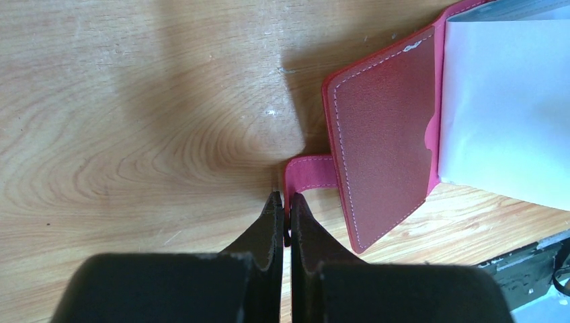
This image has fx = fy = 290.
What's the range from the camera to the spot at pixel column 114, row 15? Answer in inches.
3.7 in

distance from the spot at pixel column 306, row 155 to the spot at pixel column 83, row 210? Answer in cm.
10.1 cm

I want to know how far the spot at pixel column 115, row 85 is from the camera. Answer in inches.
4.0 in

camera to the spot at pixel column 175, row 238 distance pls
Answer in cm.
14.3 cm

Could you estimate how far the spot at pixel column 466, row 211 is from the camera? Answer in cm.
22.3 cm

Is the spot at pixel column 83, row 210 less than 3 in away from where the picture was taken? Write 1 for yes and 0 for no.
0

